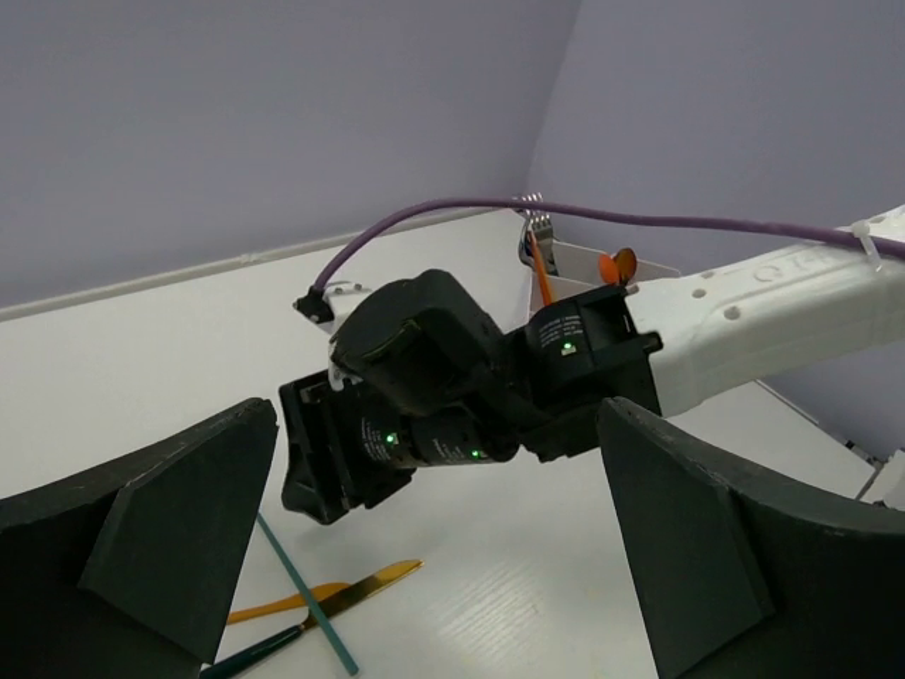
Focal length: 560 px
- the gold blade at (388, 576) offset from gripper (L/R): Left 0.05 m
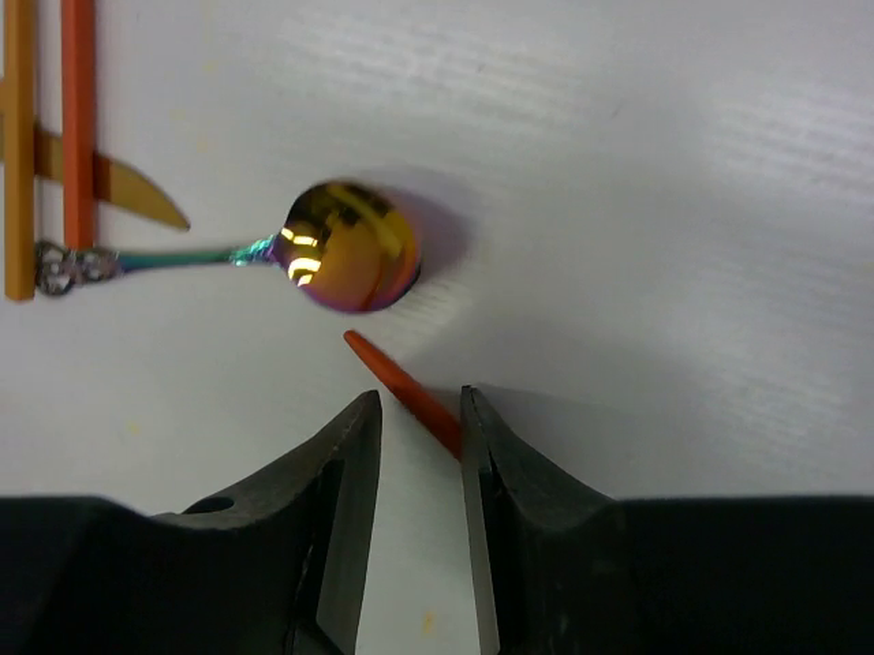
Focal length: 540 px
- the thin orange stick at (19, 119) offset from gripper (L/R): Left 0.13 m
